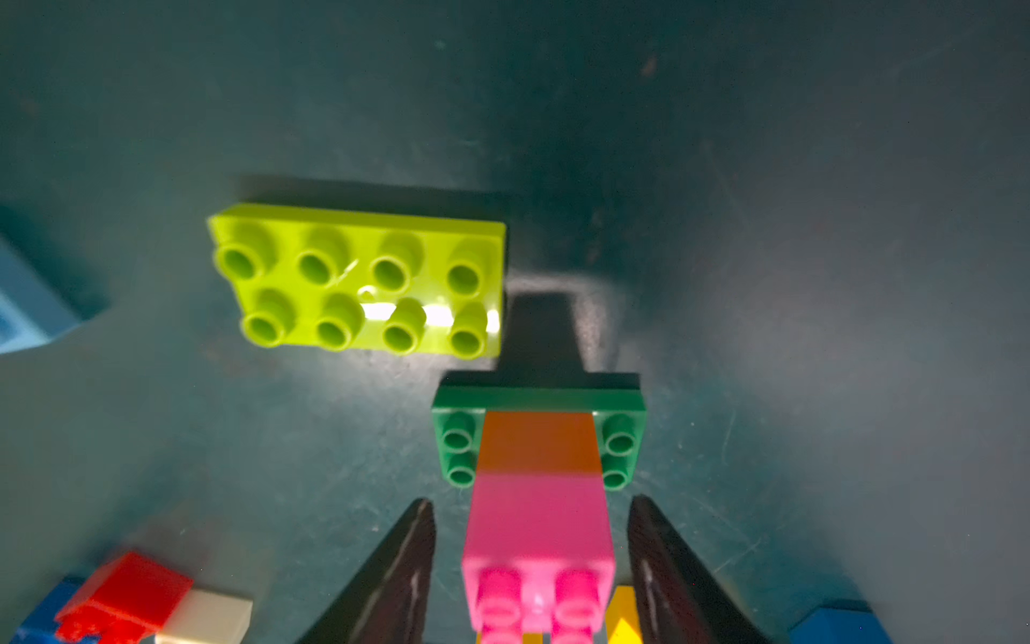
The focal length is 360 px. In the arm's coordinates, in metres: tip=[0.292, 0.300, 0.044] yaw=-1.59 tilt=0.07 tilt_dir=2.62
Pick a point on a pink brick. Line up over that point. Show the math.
Pink brick: at (538, 535)
Where the gripper would land: (524, 523)
Error right in the image ≈ 0.004 m
Error up in the image ≈ 0.015 m (measured in the arm's xy plane; from this camera angle, the point appears below the landing spot)
Image right, in the arm's axes = (cos(yaw), sin(yaw)) = (cos(-1.59), sin(-1.59)) = (-0.019, -1.000)
Image up, in the arm's axes = (-sin(yaw), cos(yaw)) = (1.000, -0.019)
Move = error right × image right + error up × image up = 0.004 × (-0.019, -1.000) + 0.015 × (1.000, -0.019) = (0.015, -0.004) m
New position = tip + move = (0.292, 0.300) + (0.015, -0.004) = (0.307, 0.296) m
Distance to move = √(0.015² + (-0.004)²) = 0.016 m
Lined up to begin with (within 0.02 m)? 0.016 < 0.02, so yes
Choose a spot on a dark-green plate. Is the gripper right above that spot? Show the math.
Dark-green plate: at (456, 440)
Where the gripper would land: (524, 523)
Error right in the image ≈ -0.021 m
Error up in the image ≈ 0.007 m
Image right, in the arm's axes = (cos(yaw), sin(yaw)) = (cos(-1.59), sin(-1.59)) = (-0.019, -1.000)
Image up, in the arm's axes = (-sin(yaw), cos(yaw)) = (1.000, -0.019)
Move = error right × image right + error up × image up = -0.021 × (-0.019, -1.000) + 0.007 × (1.000, -0.019) = (0.007, 0.021) m
New position = tip + move = (0.292, 0.300) + (0.007, 0.021) = (0.299, 0.321) m
Distance to move = √(0.007² + 0.021²) = 0.022 m
Lined up (within 0.02 m)? 0.022 ≥ 0.02, so no
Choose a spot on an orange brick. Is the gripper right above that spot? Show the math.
Orange brick: at (539, 440)
Where the gripper would land: (524, 523)
Error right in the image ≈ 0.004 m
Error up in the image ≈ 0.017 m
Image right, in the arm's axes = (cos(yaw), sin(yaw)) = (cos(-1.59), sin(-1.59)) = (-0.019, -1.000)
Image up, in the arm's axes = (-sin(yaw), cos(yaw)) = (1.000, -0.019)
Move = error right × image right + error up × image up = 0.004 × (-0.019, -1.000) + 0.017 × (1.000, -0.019) = (0.017, -0.004) m
New position = tip + move = (0.292, 0.300) + (0.017, -0.004) = (0.309, 0.296) m
Distance to move = √(0.017² + (-0.004)²) = 0.017 m
Lined up (within 0.02 m)? 0.017 < 0.02, so yes
